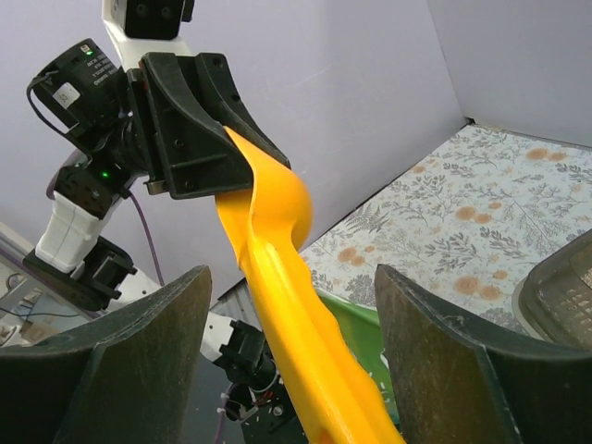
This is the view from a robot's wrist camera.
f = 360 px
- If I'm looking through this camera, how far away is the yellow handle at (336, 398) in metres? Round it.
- 0.11m
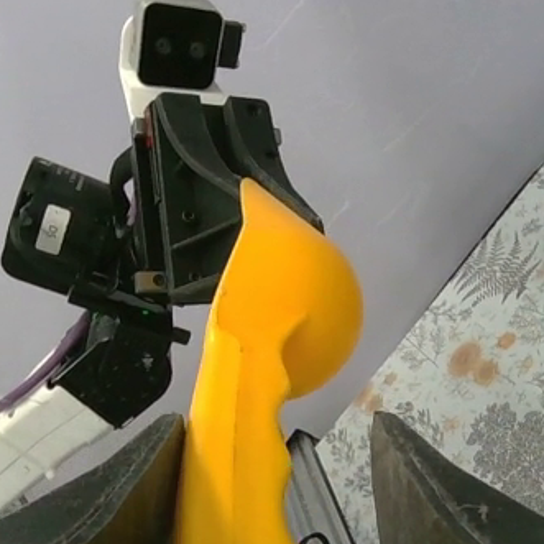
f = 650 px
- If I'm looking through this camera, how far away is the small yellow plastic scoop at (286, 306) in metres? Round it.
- 0.18m
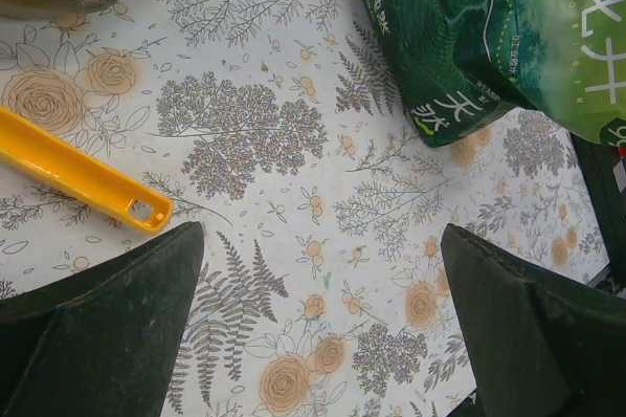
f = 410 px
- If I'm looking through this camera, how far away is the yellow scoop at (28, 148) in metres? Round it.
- 0.21m
